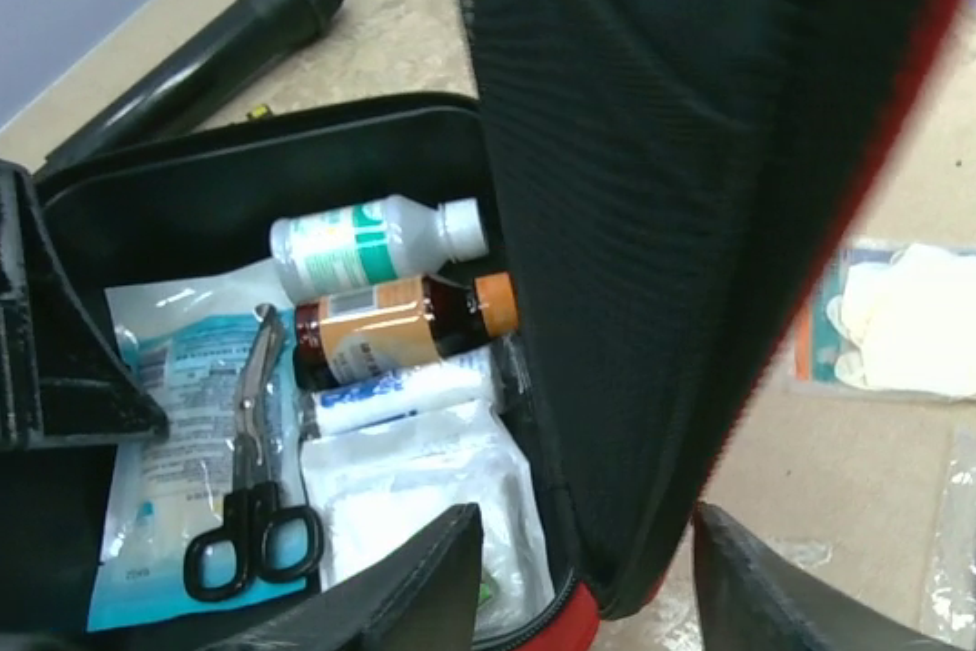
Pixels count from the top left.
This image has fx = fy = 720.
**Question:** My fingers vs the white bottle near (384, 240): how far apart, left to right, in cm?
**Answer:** 9.6 centimetres left.

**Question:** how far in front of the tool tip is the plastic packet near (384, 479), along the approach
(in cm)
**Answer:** 10.0 centimetres.

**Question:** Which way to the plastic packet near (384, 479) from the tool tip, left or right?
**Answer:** Left.

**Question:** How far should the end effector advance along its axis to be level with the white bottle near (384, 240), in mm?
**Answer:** 203 millimetres.

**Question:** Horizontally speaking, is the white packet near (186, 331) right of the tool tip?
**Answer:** No.

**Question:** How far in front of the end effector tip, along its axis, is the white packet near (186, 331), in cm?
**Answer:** 18.3 centimetres.

